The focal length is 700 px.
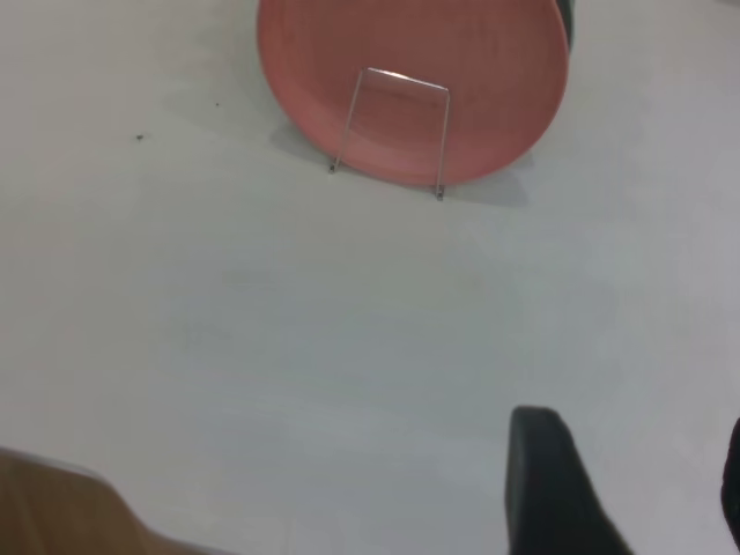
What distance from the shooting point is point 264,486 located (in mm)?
411

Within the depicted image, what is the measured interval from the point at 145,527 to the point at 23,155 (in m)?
0.294

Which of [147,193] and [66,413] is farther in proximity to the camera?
[147,193]

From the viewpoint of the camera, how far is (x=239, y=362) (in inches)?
17.72

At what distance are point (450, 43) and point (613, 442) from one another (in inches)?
11.41

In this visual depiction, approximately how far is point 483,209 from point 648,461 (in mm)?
208

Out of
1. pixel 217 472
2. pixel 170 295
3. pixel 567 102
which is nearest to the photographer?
pixel 217 472

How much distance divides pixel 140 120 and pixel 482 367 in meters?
0.322

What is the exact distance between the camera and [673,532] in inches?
16.42

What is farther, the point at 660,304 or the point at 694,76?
the point at 694,76

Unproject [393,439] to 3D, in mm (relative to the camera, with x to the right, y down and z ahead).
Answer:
(18, 96, 432)

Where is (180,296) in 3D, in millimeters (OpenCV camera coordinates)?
(-122, 9, 472)

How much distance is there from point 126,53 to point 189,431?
33.5cm

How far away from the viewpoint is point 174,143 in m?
0.540

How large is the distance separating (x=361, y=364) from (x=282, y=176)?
0.543ft

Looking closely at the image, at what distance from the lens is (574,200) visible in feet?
1.781

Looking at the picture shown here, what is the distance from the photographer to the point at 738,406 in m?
0.464

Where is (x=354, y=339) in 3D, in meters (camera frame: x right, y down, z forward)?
(-0.006, 0.037, 0.465)

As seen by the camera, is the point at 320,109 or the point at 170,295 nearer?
the point at 170,295

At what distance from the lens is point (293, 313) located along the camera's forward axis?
471 mm

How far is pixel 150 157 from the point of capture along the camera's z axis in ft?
1.745

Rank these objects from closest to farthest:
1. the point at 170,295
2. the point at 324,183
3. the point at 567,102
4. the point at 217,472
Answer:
the point at 217,472
the point at 170,295
the point at 324,183
the point at 567,102

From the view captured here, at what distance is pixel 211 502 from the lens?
40.4 cm
